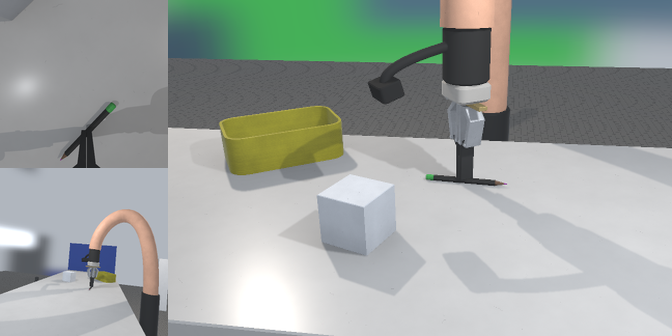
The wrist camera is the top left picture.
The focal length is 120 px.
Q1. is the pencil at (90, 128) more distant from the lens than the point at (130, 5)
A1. yes

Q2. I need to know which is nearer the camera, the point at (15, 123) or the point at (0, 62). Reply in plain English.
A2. The point at (0, 62) is closest.

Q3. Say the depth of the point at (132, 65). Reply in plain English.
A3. Depth: 14.7 centimetres.

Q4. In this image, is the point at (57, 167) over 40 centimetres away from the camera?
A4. no

